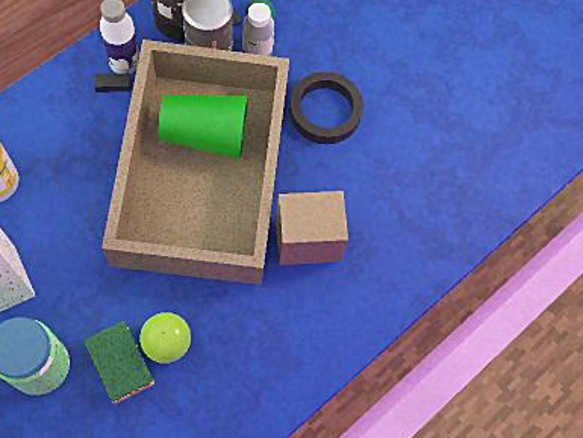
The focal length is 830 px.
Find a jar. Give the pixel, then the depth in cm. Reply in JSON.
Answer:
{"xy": [28, 355], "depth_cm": 93.4}

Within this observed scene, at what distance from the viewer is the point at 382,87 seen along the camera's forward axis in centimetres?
121.8

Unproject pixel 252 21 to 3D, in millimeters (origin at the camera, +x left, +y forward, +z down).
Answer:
(54, 1136, -268)

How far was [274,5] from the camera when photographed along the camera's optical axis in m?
1.254

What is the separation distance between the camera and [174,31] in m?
1.197

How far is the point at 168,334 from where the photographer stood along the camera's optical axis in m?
1.012

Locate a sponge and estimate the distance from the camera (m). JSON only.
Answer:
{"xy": [118, 362], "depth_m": 1.029}

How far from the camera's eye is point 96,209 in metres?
1.122

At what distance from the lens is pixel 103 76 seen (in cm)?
117.5

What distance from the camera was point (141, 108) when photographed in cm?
110.7

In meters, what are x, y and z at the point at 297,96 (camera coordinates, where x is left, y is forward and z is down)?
(-0.008, 1.176, -0.173)

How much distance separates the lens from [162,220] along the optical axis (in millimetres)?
1120
